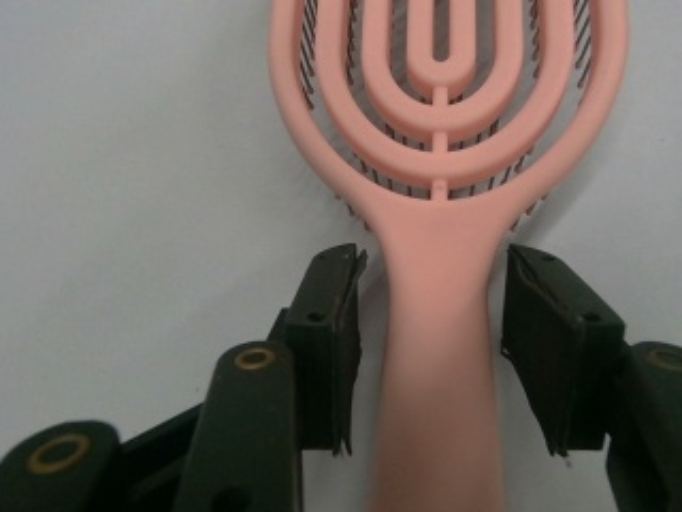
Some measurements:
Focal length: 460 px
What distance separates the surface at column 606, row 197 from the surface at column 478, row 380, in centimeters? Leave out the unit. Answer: 7.0
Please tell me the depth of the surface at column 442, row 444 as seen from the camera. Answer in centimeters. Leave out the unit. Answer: 7.5
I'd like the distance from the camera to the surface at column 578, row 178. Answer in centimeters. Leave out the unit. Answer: 11.8
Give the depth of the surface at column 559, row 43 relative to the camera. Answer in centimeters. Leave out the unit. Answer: 9.0
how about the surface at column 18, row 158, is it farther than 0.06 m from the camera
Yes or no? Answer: yes
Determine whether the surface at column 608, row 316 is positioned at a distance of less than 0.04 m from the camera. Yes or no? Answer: no
